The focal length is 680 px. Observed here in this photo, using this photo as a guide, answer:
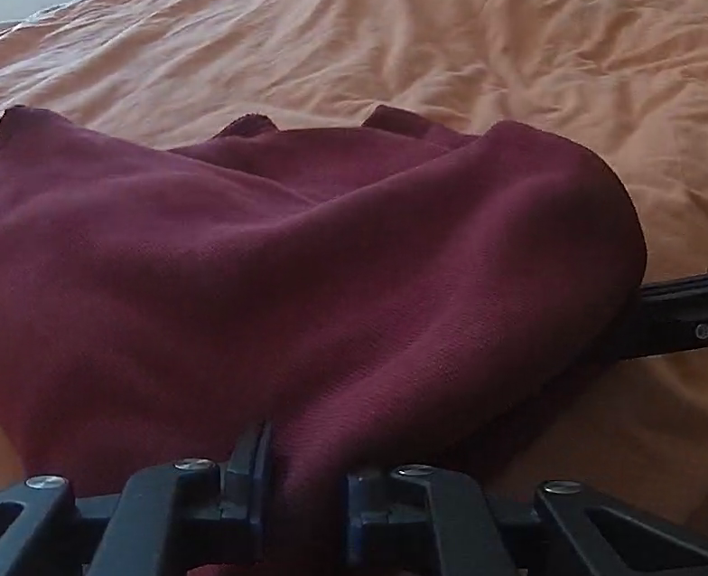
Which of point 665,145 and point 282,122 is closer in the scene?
point 665,145

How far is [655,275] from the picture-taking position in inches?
10.69

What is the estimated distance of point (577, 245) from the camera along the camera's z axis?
191mm

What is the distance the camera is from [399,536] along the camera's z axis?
3.84 inches

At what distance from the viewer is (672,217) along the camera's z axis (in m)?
0.295

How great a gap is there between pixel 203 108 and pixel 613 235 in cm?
35.5

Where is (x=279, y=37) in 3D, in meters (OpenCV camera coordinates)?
(-0.067, -0.232, 0.598)

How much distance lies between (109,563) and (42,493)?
0.070ft

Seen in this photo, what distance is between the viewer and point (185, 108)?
1.559 ft

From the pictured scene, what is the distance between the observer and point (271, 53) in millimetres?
569

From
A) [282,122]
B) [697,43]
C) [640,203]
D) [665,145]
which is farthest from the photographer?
[697,43]

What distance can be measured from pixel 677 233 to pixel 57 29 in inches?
28.38

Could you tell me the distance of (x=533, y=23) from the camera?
59.3cm

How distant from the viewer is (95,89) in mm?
516

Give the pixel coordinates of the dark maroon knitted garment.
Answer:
[279,271]

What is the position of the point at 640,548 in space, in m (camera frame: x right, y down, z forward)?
(0.041, 0.037, 0.085)

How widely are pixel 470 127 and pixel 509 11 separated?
0.866 ft

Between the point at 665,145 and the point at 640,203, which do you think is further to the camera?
the point at 665,145
